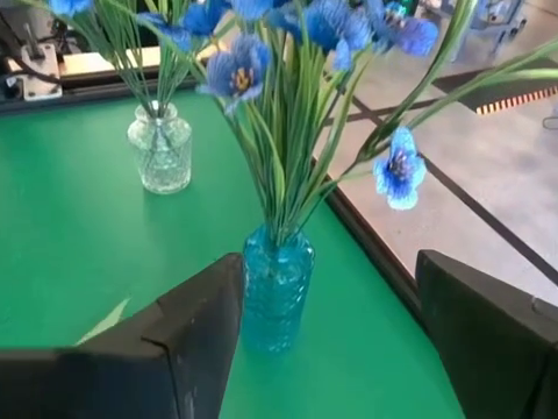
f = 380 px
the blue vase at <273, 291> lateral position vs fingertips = left by 2.1 cm
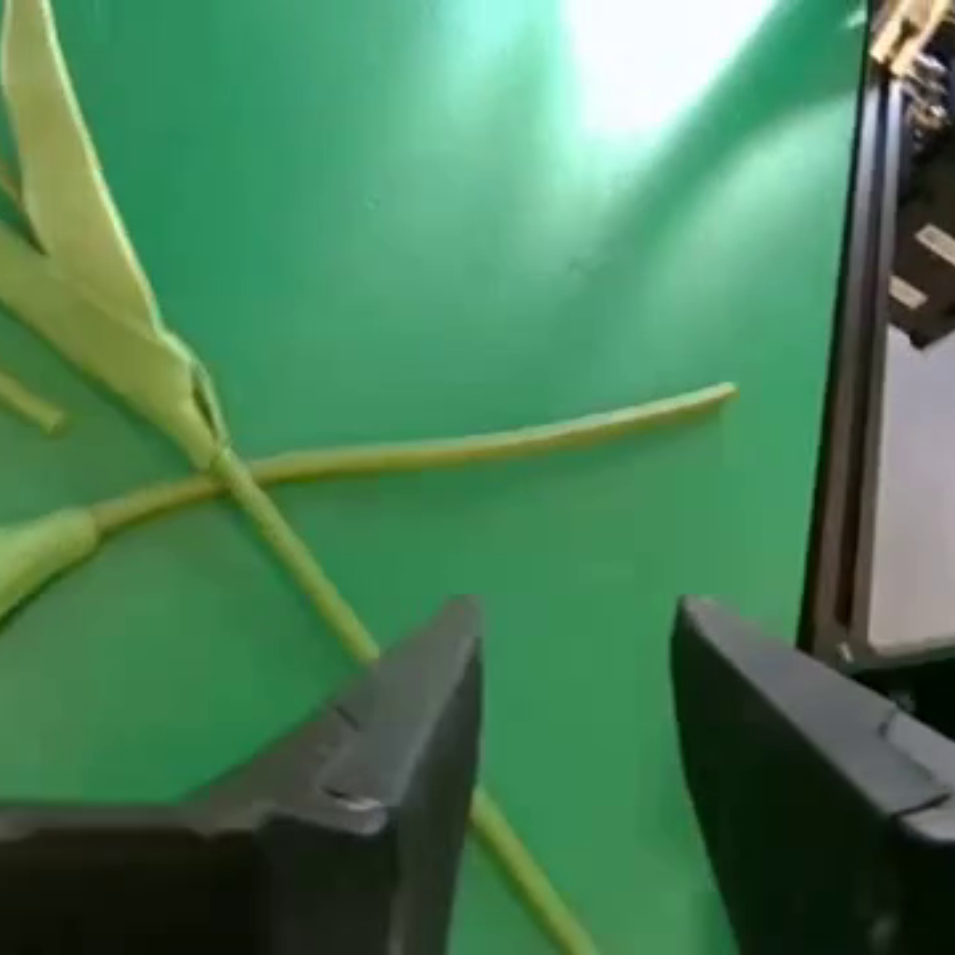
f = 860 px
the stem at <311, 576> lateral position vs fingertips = left by 4.2 cm
